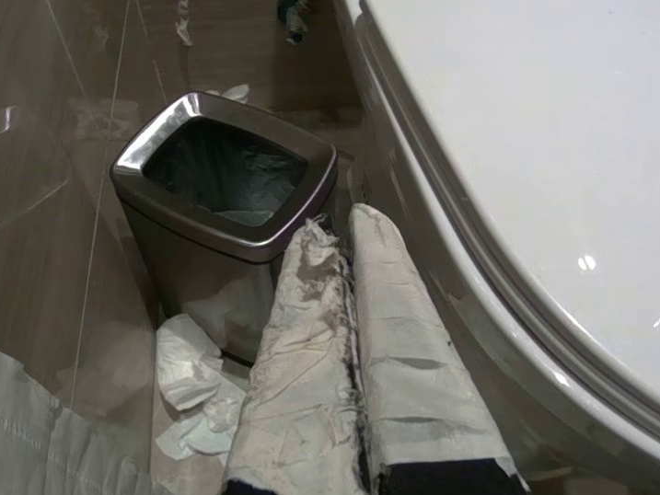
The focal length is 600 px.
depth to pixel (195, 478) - 0.675 m
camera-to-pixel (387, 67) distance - 0.507 m
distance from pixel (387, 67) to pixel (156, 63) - 0.599 m
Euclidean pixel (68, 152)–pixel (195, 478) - 0.395 m
